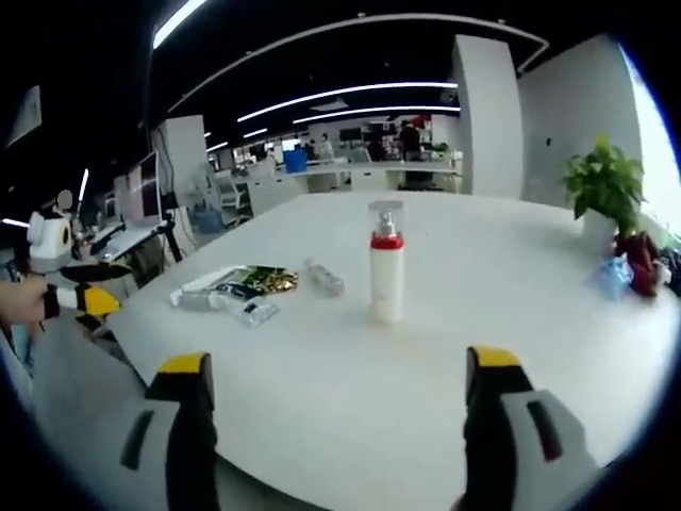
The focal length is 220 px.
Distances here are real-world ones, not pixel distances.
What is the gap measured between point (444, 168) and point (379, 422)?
269.2 cm

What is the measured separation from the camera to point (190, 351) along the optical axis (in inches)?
10.43

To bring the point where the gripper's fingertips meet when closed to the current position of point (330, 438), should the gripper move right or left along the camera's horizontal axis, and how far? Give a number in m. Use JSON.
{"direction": "left", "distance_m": 0.019}

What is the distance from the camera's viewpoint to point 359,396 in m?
0.20

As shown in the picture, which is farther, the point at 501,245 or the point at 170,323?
the point at 501,245

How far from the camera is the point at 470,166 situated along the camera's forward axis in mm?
2161

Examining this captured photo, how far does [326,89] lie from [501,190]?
4.10 metres

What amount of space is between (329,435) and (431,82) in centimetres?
530.1

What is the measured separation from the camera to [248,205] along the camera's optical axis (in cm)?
332.0

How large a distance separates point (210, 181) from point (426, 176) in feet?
11.82

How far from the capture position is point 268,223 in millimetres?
818

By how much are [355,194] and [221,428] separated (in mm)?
1091

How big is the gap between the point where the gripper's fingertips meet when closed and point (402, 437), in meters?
0.13

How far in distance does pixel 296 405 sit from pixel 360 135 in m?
5.64

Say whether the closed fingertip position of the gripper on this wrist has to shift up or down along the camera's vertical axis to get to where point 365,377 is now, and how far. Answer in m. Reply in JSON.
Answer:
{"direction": "down", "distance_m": 0.085}

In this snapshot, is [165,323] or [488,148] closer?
[165,323]

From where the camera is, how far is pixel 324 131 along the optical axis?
17.803ft

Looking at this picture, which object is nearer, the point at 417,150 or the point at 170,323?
the point at 170,323

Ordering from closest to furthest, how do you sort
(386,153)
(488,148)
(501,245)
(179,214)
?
(501,245), (179,214), (488,148), (386,153)

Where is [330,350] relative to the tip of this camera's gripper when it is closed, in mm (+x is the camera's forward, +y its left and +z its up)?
(139, 22, -69)

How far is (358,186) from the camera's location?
2423mm

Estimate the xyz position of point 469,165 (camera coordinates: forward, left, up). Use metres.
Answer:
(2.203, -1.582, 1.068)

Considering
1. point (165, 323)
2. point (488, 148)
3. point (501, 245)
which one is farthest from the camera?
point (488, 148)

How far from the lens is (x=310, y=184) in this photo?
3.07 m

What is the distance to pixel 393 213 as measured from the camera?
0.24m

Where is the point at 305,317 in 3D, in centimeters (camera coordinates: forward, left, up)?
(33.1, 5.1, -9.8)

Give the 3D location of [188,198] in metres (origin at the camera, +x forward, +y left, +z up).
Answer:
(3.682, 3.045, 1.125)
